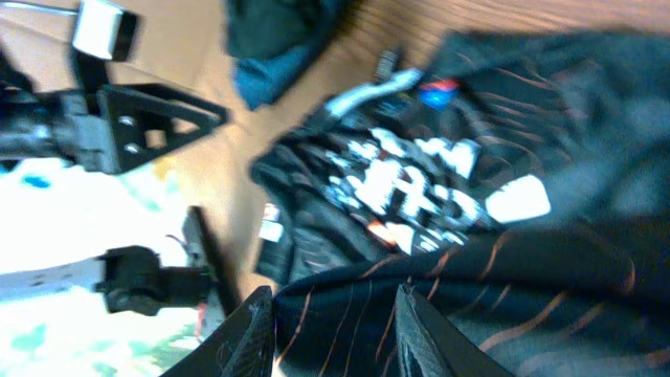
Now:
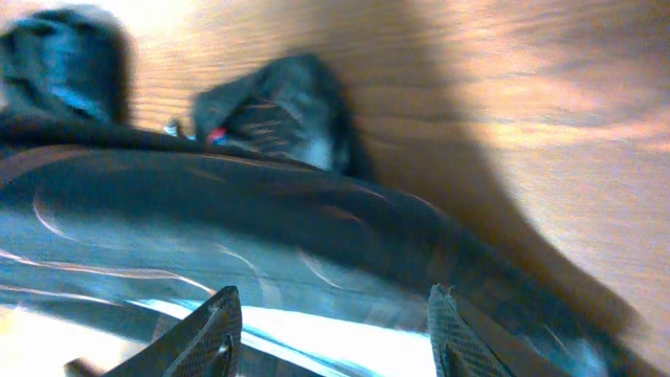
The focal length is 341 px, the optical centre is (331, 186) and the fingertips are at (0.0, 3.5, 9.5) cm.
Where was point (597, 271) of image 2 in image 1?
out of view
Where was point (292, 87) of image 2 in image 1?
[598, 74]
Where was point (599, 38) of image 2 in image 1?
out of view
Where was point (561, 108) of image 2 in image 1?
out of view
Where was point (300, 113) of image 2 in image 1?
[588, 115]
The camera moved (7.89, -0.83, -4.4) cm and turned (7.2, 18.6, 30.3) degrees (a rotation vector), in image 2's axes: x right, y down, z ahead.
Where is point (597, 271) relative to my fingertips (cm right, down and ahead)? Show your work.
In image 1: out of view, so can't triangulate
Estimated depth: about 20.1 cm
Right of the camera = (x - centre x) * depth / focal length = (597 - 331) * 20.1 / 341 = 15.7 cm
Down from the camera = (y - centre y) * depth / focal length = (271 - 186) * 20.1 / 341 = 5.0 cm
From the fingertips = (right, down, depth) - fingertips = (15.7, 5.0, 20.1) - (0.0, 3.5, 9.5) = (15.7, 1.5, 10.6) cm
Between the fingers? no
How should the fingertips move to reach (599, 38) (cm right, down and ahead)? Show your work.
In image 1: out of view, so can't triangulate
Estimated depth: about 19.6 cm
Right of the camera: about 15.6 cm
Down from the camera: about -8.7 cm
From the fingertips = (right, down, depth) - fingertips = (15.6, -8.7, 19.6) - (0.0, 3.5, 9.5) = (15.6, -12.2, 10.1) cm
Between the fingers? no
